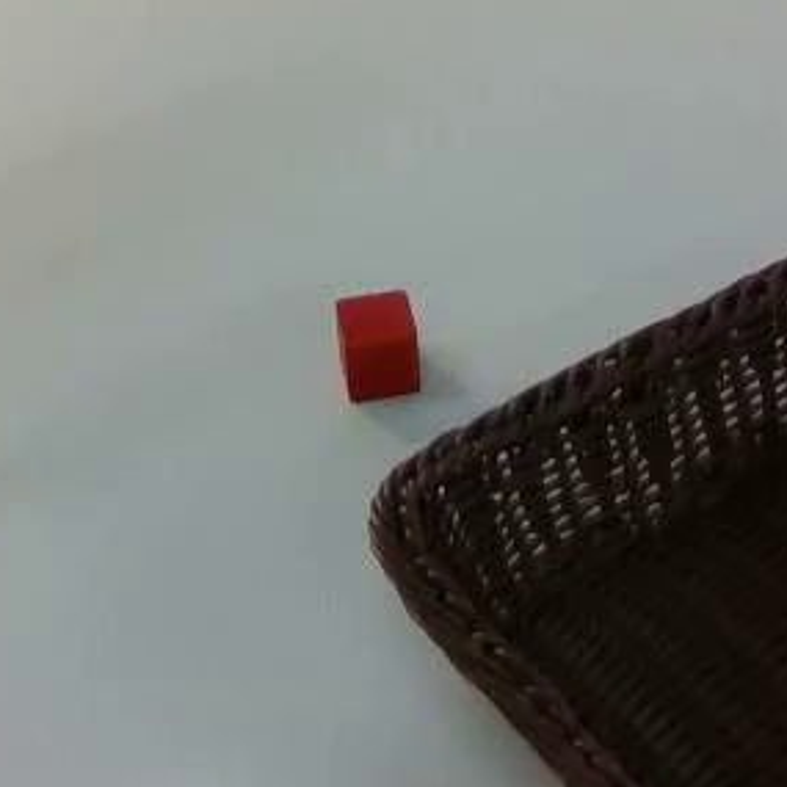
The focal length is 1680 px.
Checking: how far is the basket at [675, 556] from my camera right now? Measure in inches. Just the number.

22.2

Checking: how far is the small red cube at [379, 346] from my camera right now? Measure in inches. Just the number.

24.8

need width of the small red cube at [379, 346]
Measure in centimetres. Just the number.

2.9

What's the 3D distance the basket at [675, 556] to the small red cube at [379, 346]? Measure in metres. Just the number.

0.139

